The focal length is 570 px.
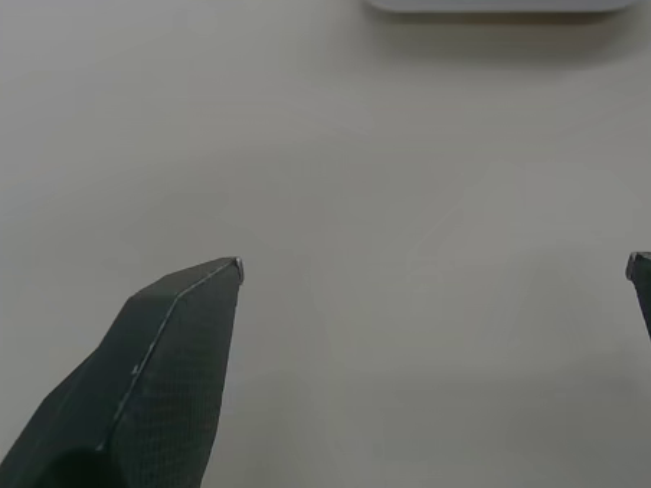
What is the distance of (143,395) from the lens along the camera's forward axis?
64 millimetres

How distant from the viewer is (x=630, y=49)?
14.3 centimetres

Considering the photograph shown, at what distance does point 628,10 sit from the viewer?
147mm

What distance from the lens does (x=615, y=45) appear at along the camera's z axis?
0.145m

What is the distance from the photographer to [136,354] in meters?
0.066

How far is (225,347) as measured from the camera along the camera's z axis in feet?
0.311
